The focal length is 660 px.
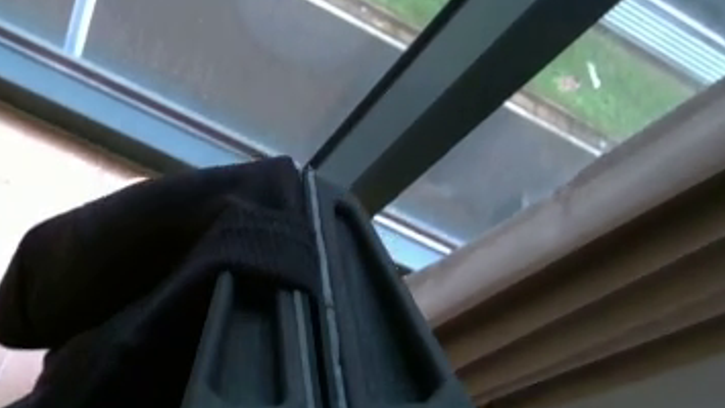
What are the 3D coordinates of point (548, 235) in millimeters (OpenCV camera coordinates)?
(167, 30, 648)

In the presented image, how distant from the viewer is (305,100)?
3.444 ft

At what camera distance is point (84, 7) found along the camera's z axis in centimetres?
94.7

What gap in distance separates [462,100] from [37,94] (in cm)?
63.3

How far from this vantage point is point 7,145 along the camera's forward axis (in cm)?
95.0

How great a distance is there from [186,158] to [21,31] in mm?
327

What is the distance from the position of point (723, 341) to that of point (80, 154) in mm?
941

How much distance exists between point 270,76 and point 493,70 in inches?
14.42

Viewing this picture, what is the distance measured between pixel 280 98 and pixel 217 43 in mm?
136

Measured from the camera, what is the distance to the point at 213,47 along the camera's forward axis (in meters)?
0.985

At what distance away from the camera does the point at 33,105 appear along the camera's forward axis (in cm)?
98.0

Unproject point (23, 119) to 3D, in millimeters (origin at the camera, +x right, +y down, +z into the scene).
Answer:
(-538, -136, 983)

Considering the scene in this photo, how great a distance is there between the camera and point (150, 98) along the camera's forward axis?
1.045 meters

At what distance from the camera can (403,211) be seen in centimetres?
113.8

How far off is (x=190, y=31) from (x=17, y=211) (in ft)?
1.226

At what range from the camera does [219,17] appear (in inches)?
36.94

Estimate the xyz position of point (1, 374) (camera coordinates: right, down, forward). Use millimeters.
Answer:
(-483, 229, 811)

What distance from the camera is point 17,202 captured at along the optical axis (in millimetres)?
923
